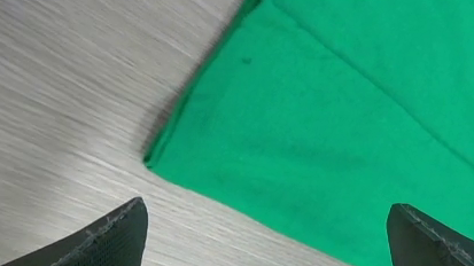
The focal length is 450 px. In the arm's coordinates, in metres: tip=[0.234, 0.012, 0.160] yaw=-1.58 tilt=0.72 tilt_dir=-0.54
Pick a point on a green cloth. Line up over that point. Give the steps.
Green cloth: pixel (413, 56)
Where the gripper would land: (176, 120)
Gap right in the picture: about 0.181 m
Gap up in the picture: about 0.035 m
Picture right, in the arm's axes = (cos(yaw), sin(yaw)) = (cos(-1.58), sin(-1.58)) = (-0.009, -1.000)
Picture up, in the arm's axes = (-sin(yaw), cos(yaw)) = (1.000, -0.009)
Move = gap right * picture right + gap up * picture up = 0.181 * (-0.009, -1.000) + 0.035 * (1.000, -0.009) = (0.033, -0.181) m
New position = tip + move = (0.234, 0.012) + (0.033, -0.181) = (0.267, -0.169) m
Distance to move = sqrt(0.033^2 + (-0.181)^2) = 0.184 m
Already lined up (within 0.02 m)? 0.184 >= 0.02, so no
